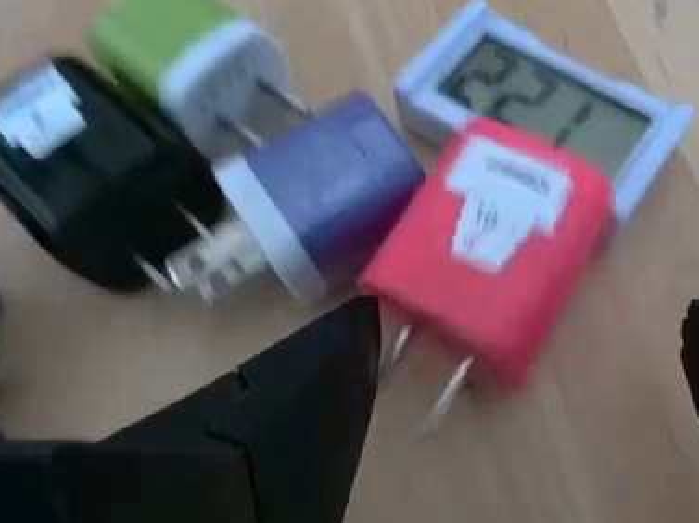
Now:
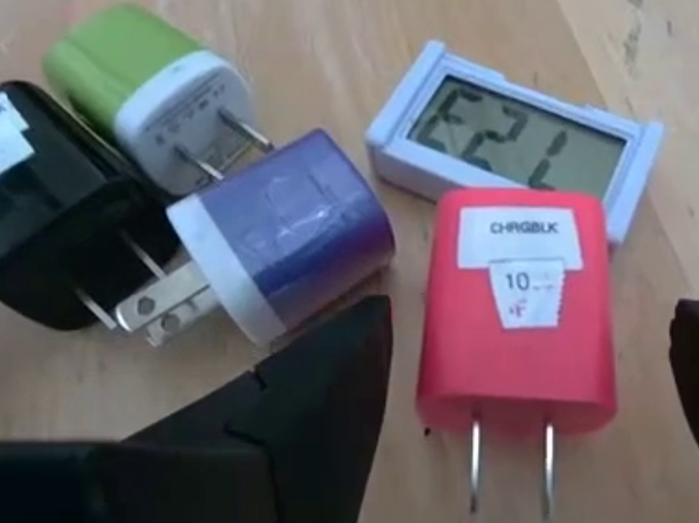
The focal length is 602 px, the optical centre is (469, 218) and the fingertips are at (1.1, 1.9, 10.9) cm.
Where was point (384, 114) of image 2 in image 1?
[413, 67]
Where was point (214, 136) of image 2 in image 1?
[252, 101]
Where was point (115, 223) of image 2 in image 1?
[165, 189]
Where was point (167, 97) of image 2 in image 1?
[207, 66]
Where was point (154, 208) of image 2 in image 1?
[202, 174]
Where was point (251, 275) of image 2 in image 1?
[296, 235]
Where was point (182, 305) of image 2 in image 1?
[229, 264]
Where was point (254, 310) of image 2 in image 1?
[299, 268]
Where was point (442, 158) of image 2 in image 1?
[467, 114]
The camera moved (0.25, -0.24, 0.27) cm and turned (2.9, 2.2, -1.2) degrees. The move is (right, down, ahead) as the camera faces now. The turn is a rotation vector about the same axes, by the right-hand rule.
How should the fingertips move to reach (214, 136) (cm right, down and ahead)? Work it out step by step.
Match in image 1: (252, 101)
Lens distortion: small
Without the rotation = (252, 101) rotated by (-2.9, -2.2, 1.2) degrees = (230, 126)
Parallax in x = 230 - 214 = 16 px
Pixels from centre = 230 - 469 = -239 px
Depth = (focal length * move right - pixels from centre * move ahead) / parallax = (602 * 0.25 - (-239) * 0.27) / 16 = (150.5 - (-64.53)) / 16 = 215.03 / 16 = 13.4 cm
Right of the camera = (x - centre x) * depth / focal length = (214 - 469) * 13.4 / 602 = -5.7 cm
Down from the camera = (y - centre y) * depth / focal length = (136 - 218) * 13.4 / 602 = -1.8 cm
From the fingertips = (right, down, depth) - fingertips = (-5.7, -1.8, 13.4) - (1.1, 1.9, 10.9) = (-6.8, -3.7, 2.5) cm
Between the fingers? no
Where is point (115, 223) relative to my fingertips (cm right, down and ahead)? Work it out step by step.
Match in image 1: (165, 189)
Lens distortion: small
Without the rotation = (165, 189) rotated by (-2.9, -2.2, 1.2) degrees = (136, 212)
Parallax in x = 136 - 115 = 21 px
Pixels from centre = 136 - 469 = -333 px
Depth = (focal length * move right - pixels from centre * move ahead) / parallax = (602 * 0.25 - (-333) * 0.27) / 21 = (150.5 - (-89.91)) / 21 = 240.41 / 21 = 11.4 cm
Right of the camera = (x - centre x) * depth / focal length = (115 - 469) * 11.4 / 602 = -6.7 cm
Down from the camera = (y - centre y) * depth / focal length = (223 - 218) * 11.4 / 602 = 0.1 cm
From the fingertips = (right, down, depth) - fingertips = (-6.7, 0.1, 11.4) - (1.1, 1.9, 10.9) = (-7.8, -1.8, 0.5) cm
Between the fingers? no
